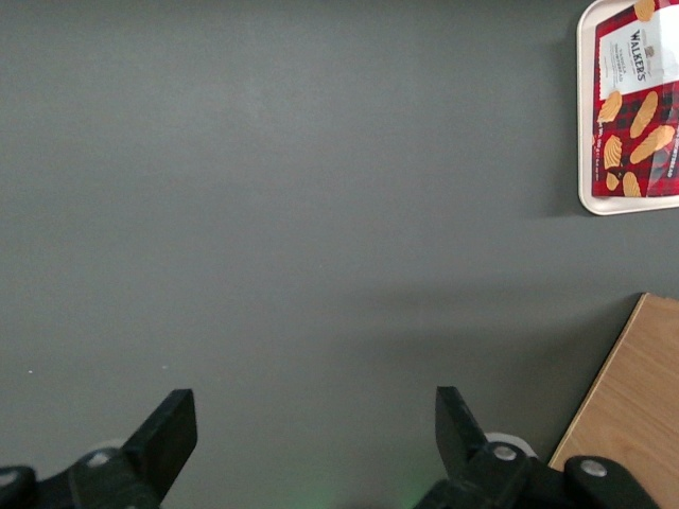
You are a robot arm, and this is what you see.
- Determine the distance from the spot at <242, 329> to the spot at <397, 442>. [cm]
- Best guess: 29.3 cm.
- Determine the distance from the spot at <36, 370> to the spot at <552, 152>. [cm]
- Best guess: 80.3 cm.
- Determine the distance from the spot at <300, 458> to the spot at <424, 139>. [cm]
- Best guess: 50.8 cm.
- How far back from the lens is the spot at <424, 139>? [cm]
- I'd estimate 54.2 cm.
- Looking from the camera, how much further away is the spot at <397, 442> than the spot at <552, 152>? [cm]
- Estimated 8.5 cm.
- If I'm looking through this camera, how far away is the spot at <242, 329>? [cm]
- Estimated at 59.7 cm.
